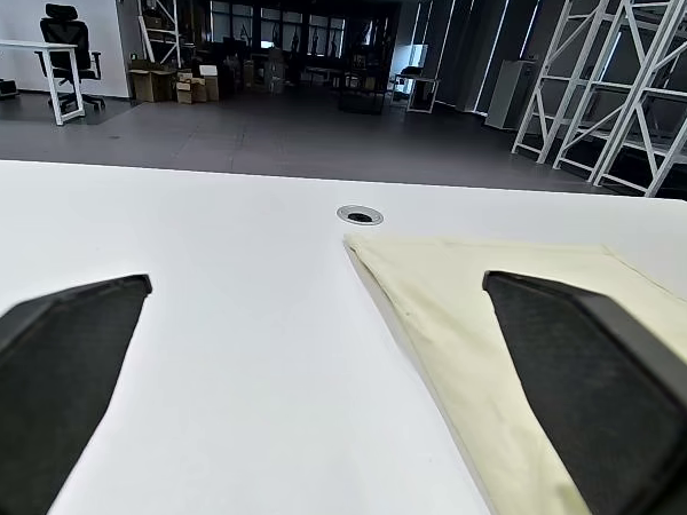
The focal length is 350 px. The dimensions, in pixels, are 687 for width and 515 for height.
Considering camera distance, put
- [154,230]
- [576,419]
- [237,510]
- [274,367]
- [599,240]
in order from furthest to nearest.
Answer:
[599,240]
[154,230]
[274,367]
[237,510]
[576,419]

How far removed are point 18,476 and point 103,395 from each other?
0.027 m

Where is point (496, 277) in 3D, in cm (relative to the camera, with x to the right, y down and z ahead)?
(4.1, 0.5, 9.3)

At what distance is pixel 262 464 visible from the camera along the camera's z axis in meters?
0.165

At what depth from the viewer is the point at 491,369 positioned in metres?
0.241

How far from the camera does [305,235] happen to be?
40.5cm

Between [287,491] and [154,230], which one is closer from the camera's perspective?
[287,491]

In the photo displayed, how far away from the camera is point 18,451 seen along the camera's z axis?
53 mm

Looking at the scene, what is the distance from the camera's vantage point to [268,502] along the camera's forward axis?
14.9cm

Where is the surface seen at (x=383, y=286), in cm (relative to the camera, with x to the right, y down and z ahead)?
(3.7, 2.8, 32.4)

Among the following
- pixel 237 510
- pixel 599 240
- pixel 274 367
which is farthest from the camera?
pixel 599 240

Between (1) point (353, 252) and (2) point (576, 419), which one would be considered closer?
(2) point (576, 419)

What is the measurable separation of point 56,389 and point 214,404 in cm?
14.2

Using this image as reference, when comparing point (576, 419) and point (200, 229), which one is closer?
point (576, 419)

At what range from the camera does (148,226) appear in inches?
14.86

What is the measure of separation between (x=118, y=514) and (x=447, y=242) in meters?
0.399

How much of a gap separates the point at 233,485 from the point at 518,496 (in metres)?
0.137

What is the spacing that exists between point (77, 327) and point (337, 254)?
0.308 metres

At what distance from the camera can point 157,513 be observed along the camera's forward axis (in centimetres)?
14.0

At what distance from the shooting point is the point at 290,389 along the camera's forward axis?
0.207 m

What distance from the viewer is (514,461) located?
18.1 cm

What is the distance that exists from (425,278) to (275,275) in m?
0.148

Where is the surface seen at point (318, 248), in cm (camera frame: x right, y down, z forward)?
(-2.7, -0.9, 37.9)
